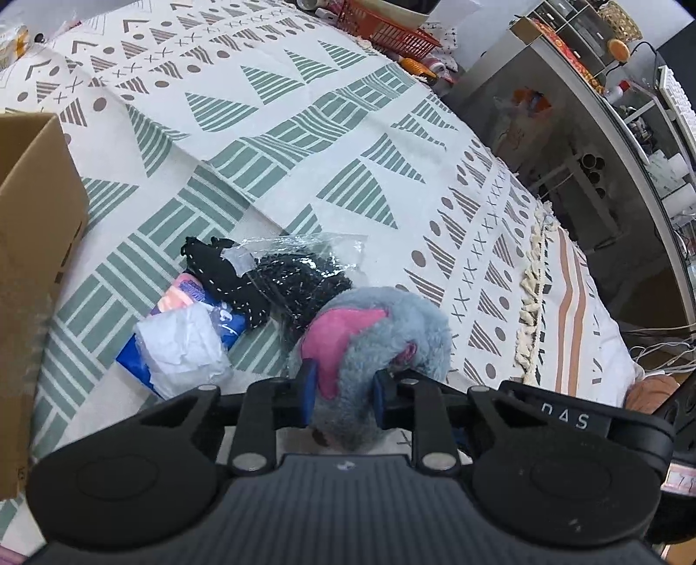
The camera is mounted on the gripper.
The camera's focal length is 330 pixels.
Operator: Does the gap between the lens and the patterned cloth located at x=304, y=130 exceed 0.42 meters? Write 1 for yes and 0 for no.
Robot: 0
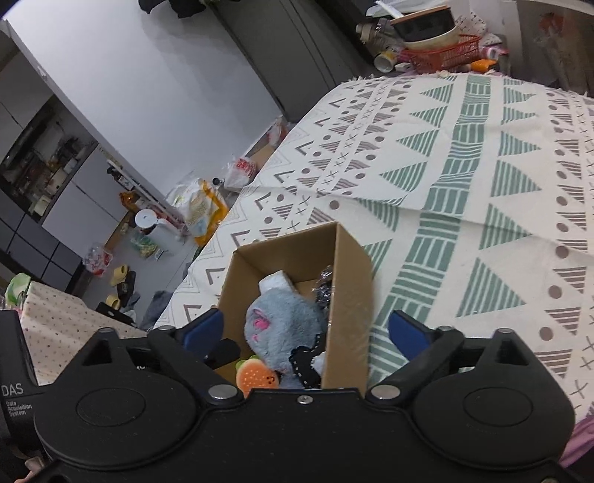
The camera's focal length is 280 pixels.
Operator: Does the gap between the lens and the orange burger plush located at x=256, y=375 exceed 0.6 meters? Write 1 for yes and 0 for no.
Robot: 0
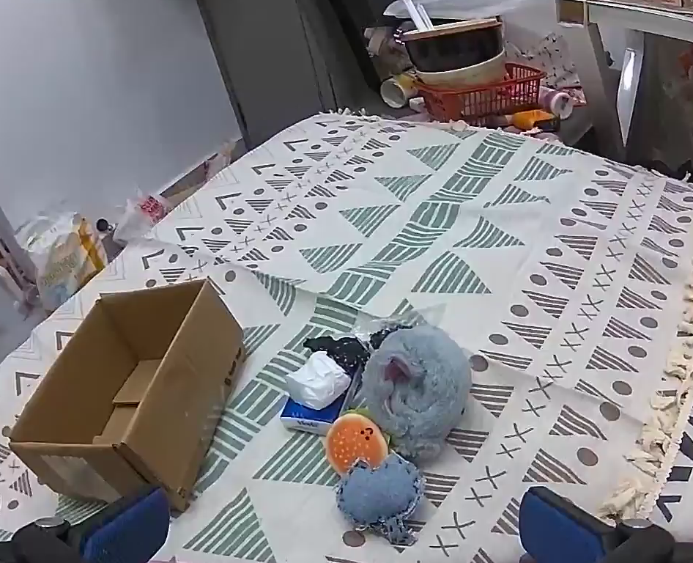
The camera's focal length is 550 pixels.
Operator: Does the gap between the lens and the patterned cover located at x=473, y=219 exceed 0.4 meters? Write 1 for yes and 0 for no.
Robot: 1
